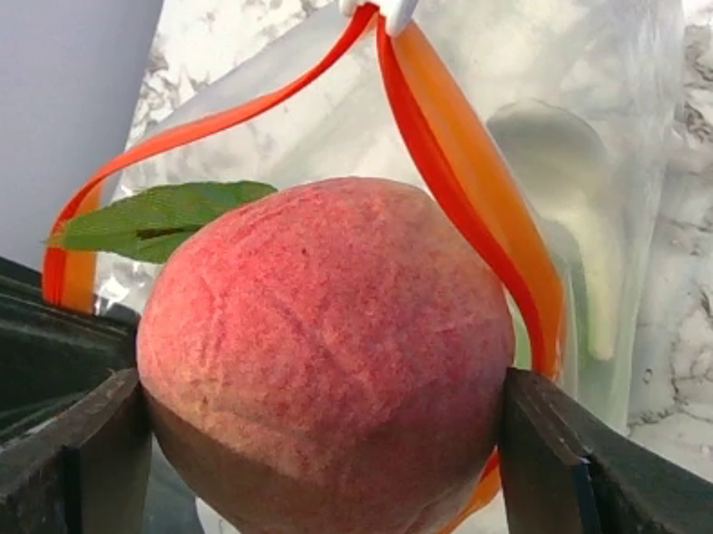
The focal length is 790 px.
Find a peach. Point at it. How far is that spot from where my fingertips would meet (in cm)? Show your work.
Where the fingertips would meet: pixel (331, 386), depth ~ 14.9 cm
Peach: pixel (326, 339), depth ~ 12.2 cm
Forward = object depth - fingertip depth = 12.2 - 14.9 = -2.7 cm
Right of the fingertips ~ 0.0 cm
Down from the fingertips ~ -1.1 cm
Straight-line distance = sqrt(forward**2 + right**2 + down**2) = sqrt((-2.7)**2 + 0.0**2 + (-1.1)**2) = 2.9 cm
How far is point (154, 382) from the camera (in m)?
0.13
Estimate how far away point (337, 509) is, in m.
0.12
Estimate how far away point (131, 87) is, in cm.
70.3
